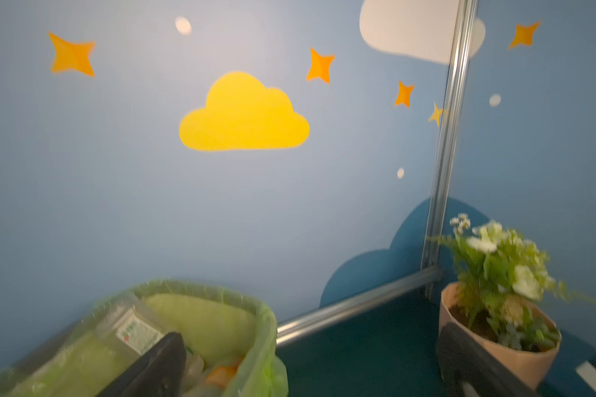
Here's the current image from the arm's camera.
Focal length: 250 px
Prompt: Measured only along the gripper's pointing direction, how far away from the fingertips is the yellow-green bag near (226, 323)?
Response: 18 centimetres.

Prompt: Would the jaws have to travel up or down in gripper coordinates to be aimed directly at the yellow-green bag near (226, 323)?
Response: Down.

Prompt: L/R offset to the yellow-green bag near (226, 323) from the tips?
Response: Left by 11 centimetres.

